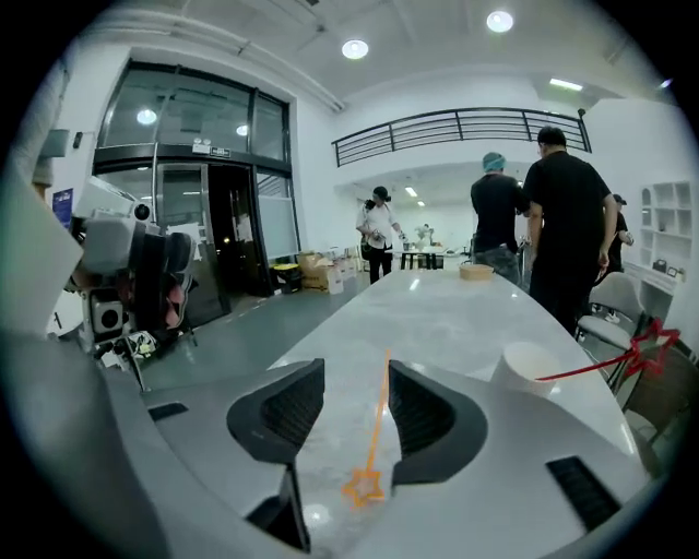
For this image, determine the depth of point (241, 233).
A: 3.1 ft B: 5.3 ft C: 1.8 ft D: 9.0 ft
D
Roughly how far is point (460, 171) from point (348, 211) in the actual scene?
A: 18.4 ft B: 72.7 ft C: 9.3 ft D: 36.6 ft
C
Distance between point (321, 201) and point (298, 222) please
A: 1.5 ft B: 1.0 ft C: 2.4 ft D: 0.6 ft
C
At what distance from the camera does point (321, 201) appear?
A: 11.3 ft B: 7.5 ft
A
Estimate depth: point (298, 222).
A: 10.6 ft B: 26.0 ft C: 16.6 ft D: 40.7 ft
A
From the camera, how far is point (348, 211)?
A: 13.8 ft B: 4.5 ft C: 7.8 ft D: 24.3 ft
A
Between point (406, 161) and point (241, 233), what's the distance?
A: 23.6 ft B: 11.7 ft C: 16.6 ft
B
